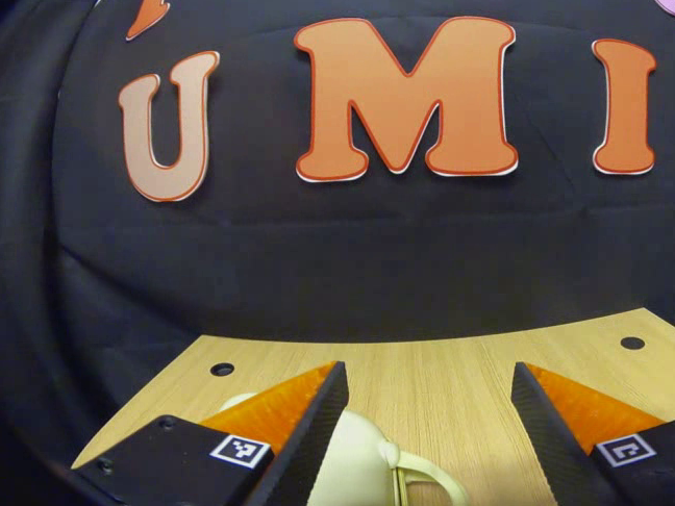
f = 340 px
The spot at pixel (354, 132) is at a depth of 50.9 centimeters.
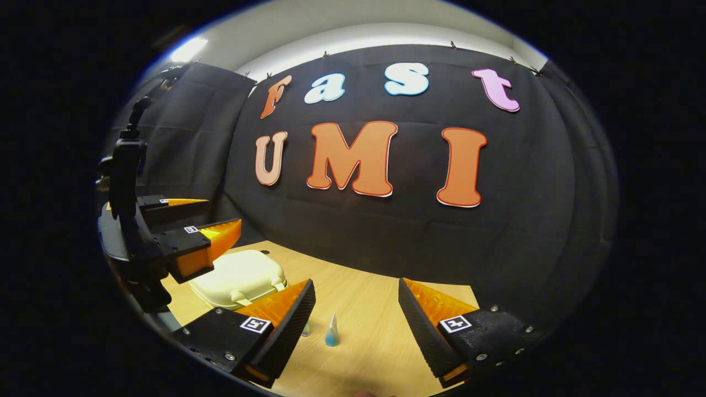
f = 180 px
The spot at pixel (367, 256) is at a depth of 68.8 centimeters.
